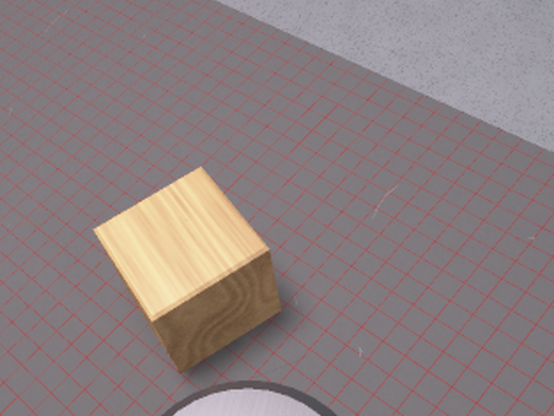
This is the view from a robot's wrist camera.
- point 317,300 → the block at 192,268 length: 0.076 m
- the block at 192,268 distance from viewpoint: 0.282 m
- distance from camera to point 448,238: 0.346 m
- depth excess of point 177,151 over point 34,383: 0.079 m
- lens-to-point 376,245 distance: 0.347 m
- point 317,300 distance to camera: 0.332 m
